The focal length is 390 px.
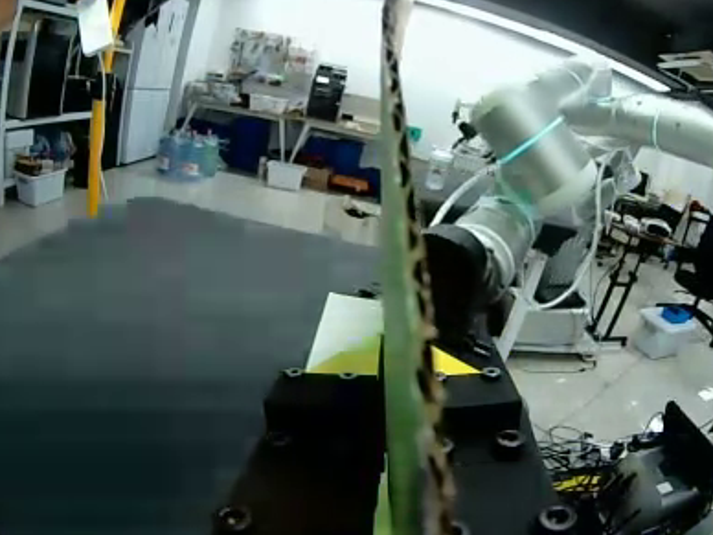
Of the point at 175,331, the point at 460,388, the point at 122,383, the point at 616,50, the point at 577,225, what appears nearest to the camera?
the point at 460,388

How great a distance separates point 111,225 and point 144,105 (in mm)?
3851

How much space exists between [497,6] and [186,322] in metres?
4.906

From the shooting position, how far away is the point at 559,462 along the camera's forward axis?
3.791 feet

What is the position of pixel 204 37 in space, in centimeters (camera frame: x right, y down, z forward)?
(-206.0, -284.4, 411.2)

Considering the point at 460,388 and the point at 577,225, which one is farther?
the point at 577,225

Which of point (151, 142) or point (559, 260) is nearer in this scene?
point (559, 260)

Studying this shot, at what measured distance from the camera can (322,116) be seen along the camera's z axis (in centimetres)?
420.4

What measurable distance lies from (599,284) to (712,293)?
40.23 inches

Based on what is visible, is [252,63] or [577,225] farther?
[252,63]

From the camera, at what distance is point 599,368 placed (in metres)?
1.810

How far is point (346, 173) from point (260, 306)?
4.094 meters

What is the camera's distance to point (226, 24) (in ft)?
14.117

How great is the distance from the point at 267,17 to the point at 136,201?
4.799m

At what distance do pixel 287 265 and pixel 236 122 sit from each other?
13.729 feet

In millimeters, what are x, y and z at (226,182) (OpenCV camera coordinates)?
(-1365, -836, 3833)

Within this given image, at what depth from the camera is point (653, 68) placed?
365.6cm

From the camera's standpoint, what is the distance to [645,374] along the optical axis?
68.88 inches

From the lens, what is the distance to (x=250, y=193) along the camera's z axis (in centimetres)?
366.9

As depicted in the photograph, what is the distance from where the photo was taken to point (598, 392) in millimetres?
1598

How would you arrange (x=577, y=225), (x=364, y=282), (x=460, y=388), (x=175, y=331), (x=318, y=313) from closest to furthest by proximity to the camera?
(x=460, y=388) → (x=175, y=331) → (x=318, y=313) → (x=364, y=282) → (x=577, y=225)

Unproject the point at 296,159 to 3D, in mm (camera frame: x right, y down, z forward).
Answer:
(-717, -1255, 4408)

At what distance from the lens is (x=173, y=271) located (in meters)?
0.503
